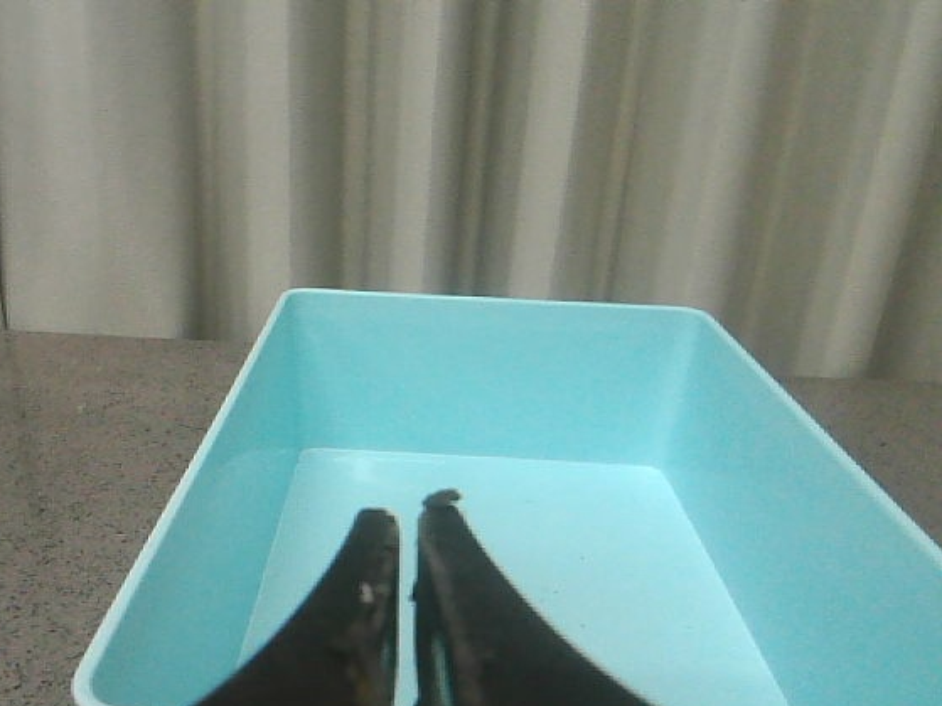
- Relative to where the hand is now, is the blue box at (652, 492) left or right?
- right
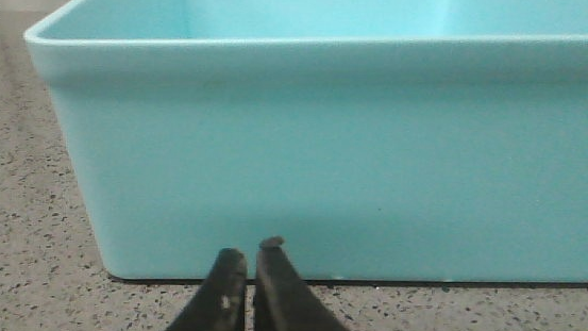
- Relative to where the hand is now, is the blue box at (367, 97) left or right?
- right
